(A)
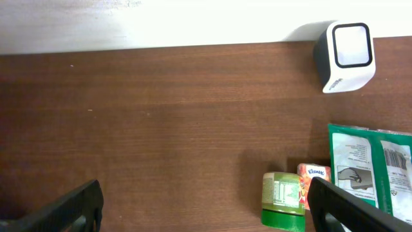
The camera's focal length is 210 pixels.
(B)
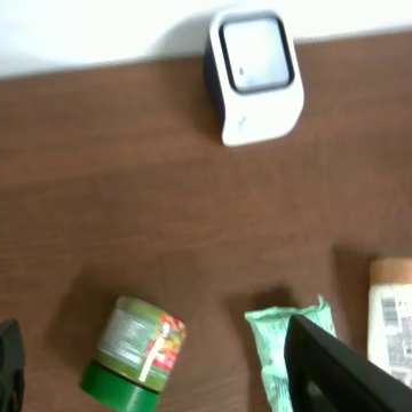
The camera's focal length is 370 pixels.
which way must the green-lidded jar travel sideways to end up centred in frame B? right
